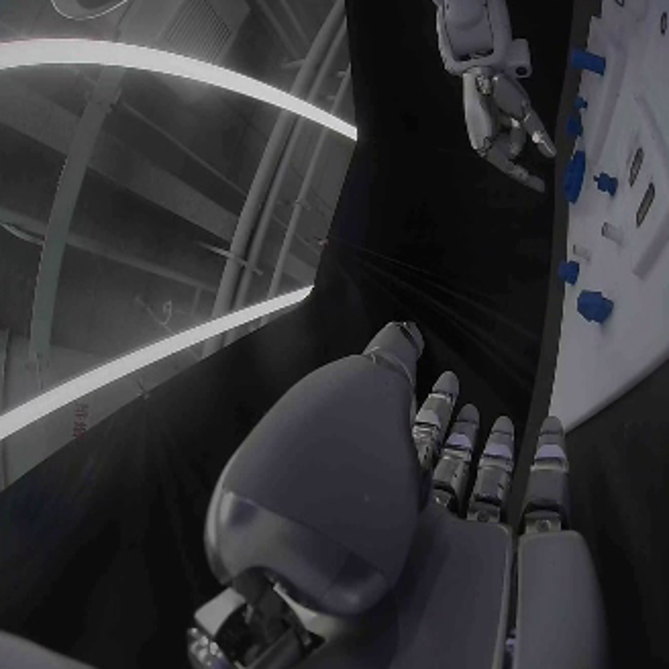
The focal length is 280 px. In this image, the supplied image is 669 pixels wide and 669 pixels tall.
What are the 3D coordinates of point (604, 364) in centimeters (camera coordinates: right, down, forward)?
(15.2, 1.4, 11.2)

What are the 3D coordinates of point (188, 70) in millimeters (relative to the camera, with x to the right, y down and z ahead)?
(-834, -1143, 1173)

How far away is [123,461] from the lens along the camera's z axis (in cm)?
68.5

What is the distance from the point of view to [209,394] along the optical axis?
3.045 feet

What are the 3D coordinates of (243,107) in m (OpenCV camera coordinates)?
(-0.907, -1.723, 2.289)

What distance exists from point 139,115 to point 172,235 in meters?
0.823

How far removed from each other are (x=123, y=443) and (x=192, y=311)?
1.876 m

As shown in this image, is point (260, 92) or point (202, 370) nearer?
point (202, 370)

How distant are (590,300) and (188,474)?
0.838 meters

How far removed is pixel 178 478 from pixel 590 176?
3.054 ft

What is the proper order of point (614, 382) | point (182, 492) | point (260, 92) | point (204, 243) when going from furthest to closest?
point (204, 243)
point (260, 92)
point (182, 492)
point (614, 382)

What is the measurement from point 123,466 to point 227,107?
249.0 centimetres

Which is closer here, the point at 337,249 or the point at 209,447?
the point at 209,447

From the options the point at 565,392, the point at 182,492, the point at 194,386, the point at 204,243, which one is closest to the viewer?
the point at 565,392

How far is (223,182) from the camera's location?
7.685 ft

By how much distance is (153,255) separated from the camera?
78.50 inches

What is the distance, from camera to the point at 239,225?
2158 mm

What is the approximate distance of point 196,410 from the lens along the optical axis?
862 mm

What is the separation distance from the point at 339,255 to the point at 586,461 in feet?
4.961

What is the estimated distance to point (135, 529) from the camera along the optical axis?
21.25 inches

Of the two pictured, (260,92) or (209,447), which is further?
(260,92)

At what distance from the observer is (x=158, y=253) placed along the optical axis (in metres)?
2.014

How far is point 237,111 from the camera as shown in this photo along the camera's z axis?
2259 millimetres
